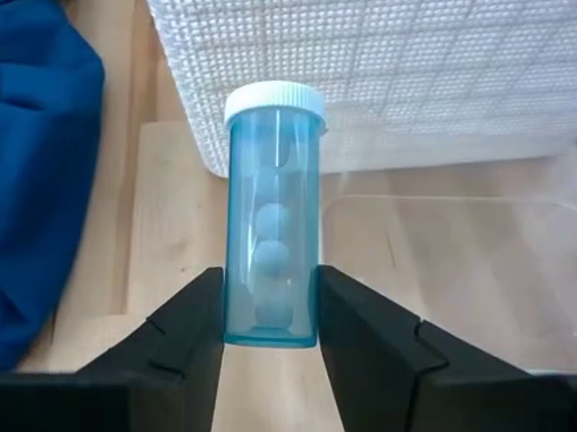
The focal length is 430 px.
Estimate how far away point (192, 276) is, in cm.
26.8
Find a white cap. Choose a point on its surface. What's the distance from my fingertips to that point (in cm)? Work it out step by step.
Where the fingertips would meet: at (272, 282), depth ≈ 11.0 cm
White cap: at (265, 93), depth ≈ 10.8 cm
Forward = object depth - fingertip depth = 10.8 - 11.0 = -0.2 cm
Right of the fingertips ≈ -0.2 cm
Down from the fingertips ≈ -4.8 cm
Straight-line distance = √(forward² + right² + down²) = √((-0.2)² + (-0.2)² + (-4.8)²) = 4.8 cm
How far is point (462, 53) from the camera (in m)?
0.206
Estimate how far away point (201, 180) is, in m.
0.305
